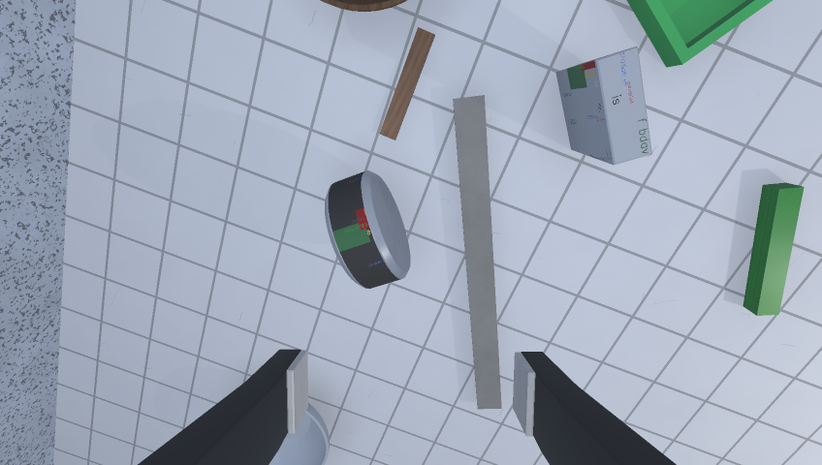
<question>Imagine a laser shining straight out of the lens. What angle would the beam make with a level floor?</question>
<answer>71°</answer>
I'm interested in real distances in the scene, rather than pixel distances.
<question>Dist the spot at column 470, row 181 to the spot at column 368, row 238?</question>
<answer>10.4 cm</answer>
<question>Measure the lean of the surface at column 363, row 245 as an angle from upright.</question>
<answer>88°</answer>
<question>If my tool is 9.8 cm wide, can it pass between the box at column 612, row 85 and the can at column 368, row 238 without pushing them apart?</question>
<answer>yes</answer>
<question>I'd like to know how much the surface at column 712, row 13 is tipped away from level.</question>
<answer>0°</answer>
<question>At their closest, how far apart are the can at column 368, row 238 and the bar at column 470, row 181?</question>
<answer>4.7 cm</answer>
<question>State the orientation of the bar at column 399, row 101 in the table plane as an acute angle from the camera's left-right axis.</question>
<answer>68°</answer>
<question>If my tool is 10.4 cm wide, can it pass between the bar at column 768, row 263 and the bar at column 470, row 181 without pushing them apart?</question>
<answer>yes</answer>
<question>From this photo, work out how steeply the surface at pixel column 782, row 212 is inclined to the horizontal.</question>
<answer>0°</answer>
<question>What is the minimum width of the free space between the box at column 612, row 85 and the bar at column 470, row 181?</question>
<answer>5.4 cm</answer>
